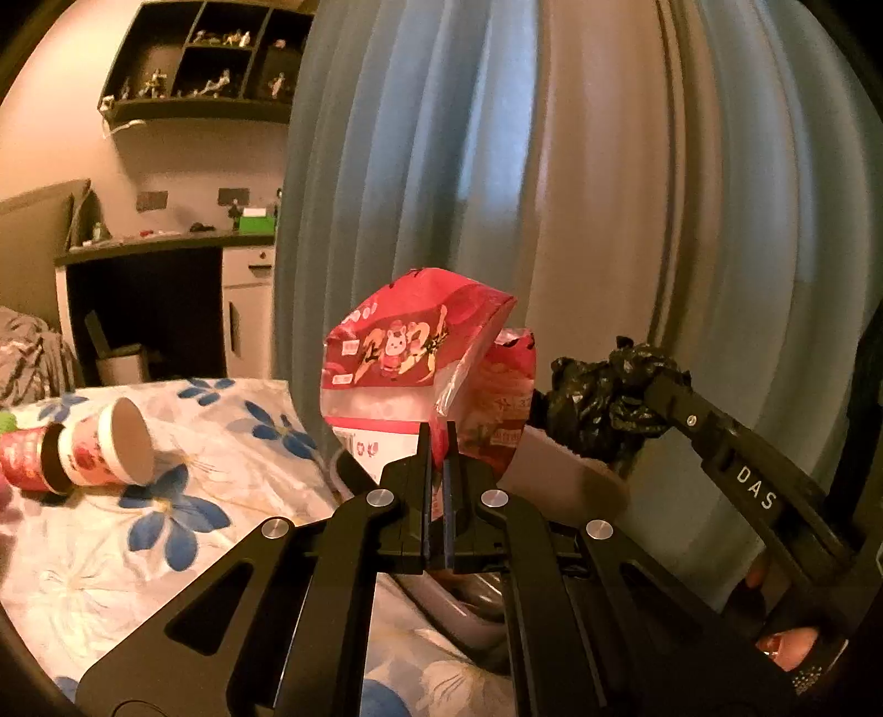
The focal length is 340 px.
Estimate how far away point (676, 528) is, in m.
0.37
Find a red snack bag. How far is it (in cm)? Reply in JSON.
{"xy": [400, 359], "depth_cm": 14.2}
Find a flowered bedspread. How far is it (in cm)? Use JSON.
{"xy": [240, 479], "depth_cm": 24.1}
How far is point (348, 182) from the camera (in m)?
0.69
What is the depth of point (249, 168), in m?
1.35
